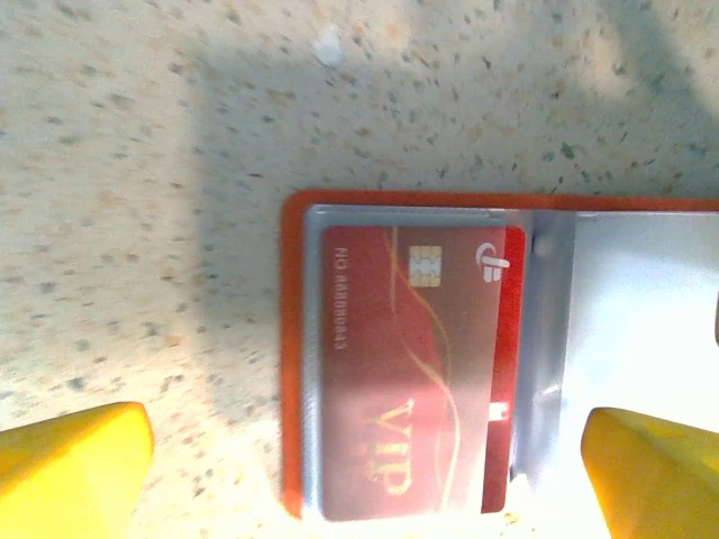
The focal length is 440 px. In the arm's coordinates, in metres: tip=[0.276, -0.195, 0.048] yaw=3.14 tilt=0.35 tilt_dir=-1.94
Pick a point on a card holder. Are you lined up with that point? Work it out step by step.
Card holder: at (290, 359)
Going straight down, the gripper lands at: (353, 381)
Offset right in the image: about -0.017 m
Offset up in the image: about 0.003 m
Image right, in the arm's axes = (cos(yaw), sin(yaw)) = (cos(3.14), sin(3.14)) = (-1.000, 0.002)
Image up, in the arm's axes = (-sin(yaw), cos(yaw)) = (-0.002, -1.000)
Move = offset right * image right + offset up * image up = -0.017 * (-1.000, 0.002) + 0.003 * (-0.002, -1.000) = (0.017, -0.003) m
Target = tip + move = (0.276, -0.195) + (0.017, -0.003) = (0.293, -0.198) m
Length of the move = sqrt(0.017^2 + (-0.003)^2) = 0.017 m
Lined up (within 0.02 m)? 0.017 < 0.02, so yes
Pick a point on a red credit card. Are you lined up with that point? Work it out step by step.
Red credit card: at (410, 372)
Going straight down, the gripper lands at: (353, 381)
Offset right in the image: about 0.016 m
Offset up in the image: about 0.002 m
Image right, in the arm's axes = (cos(yaw), sin(yaw)) = (cos(3.14), sin(3.14)) = (-1.000, 0.002)
Image up, in the arm's axes = (-sin(yaw), cos(yaw)) = (-0.002, -1.000)
Move = offset right * image right + offset up * image up = 0.016 * (-1.000, 0.002) + 0.002 * (-0.002, -1.000) = (-0.016, -0.002) m
Target = tip + move = (0.276, -0.195) + (-0.016, -0.002) = (0.260, -0.197) m
Length of the move = sqrt((-0.016)^2 + (-0.002)^2) = 0.016 m
Lined up (within 0.02 m)? 0.016 < 0.02, so yes
